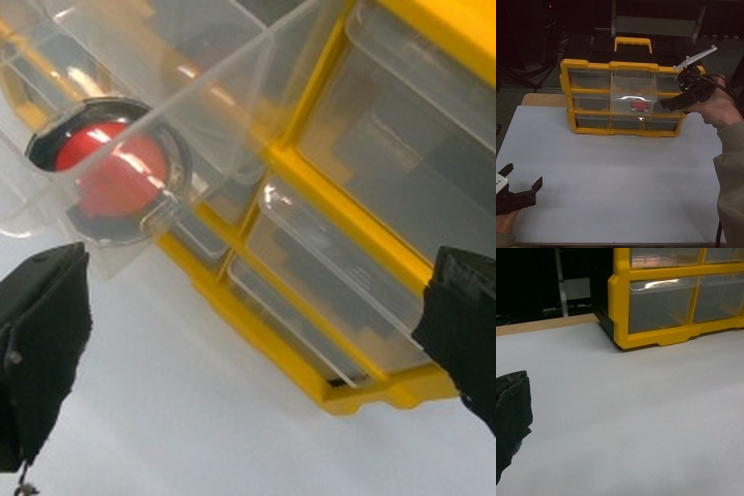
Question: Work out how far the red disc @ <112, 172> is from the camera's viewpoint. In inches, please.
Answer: I'd say 3.8 inches.

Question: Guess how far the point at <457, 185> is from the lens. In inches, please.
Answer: Around 6.0 inches.

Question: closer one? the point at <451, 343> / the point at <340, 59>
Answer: The point at <451, 343> is closest.

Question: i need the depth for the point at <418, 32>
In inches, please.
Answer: It's roughly 4.6 inches from the lens.

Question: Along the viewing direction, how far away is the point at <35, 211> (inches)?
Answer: The depth is 3.4 inches.

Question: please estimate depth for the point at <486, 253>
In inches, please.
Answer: About 6.4 inches from the camera.

